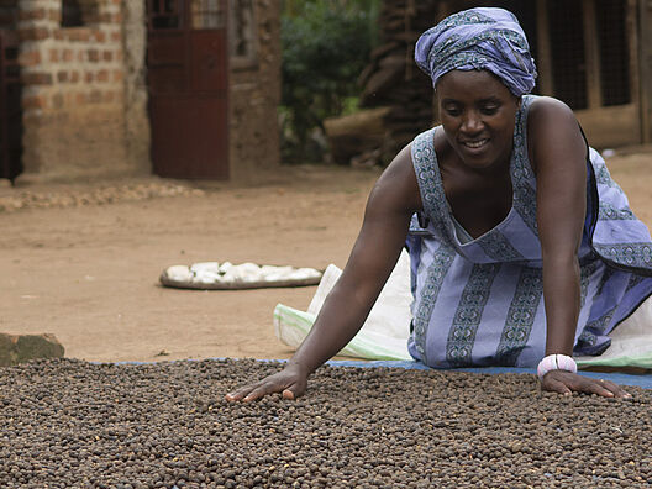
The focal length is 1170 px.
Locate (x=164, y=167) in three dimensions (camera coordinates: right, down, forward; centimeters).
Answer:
(-155, -74, 1132)

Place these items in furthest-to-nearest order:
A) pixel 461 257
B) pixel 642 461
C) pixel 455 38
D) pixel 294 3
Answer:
pixel 294 3 > pixel 461 257 > pixel 455 38 > pixel 642 461

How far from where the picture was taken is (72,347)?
449cm

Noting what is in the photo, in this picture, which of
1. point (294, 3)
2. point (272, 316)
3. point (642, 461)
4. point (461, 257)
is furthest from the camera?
point (294, 3)

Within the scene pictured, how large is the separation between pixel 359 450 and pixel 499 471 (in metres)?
0.36

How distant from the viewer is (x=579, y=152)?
3.35m

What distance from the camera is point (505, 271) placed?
12.6 feet

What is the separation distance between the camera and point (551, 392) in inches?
126

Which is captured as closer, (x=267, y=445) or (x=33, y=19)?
(x=267, y=445)

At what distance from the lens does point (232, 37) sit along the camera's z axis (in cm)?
1232

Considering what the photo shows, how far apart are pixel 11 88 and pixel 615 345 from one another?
887 centimetres

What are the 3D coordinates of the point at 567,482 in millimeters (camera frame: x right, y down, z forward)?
(530, 522, 2550)

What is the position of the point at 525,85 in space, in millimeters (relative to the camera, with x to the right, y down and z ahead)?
(547, -436, 3186)

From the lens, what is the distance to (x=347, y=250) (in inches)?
279

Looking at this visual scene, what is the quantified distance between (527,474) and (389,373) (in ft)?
3.48

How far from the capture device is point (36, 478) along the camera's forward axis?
2.72 m

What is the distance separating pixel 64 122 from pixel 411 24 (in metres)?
5.54

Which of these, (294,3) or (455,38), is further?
(294,3)

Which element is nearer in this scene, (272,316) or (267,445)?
(267,445)

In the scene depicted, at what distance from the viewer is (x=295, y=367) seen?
332 centimetres

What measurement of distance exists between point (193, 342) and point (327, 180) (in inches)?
306

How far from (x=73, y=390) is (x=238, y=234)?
15.2ft

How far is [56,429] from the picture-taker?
3.12 meters
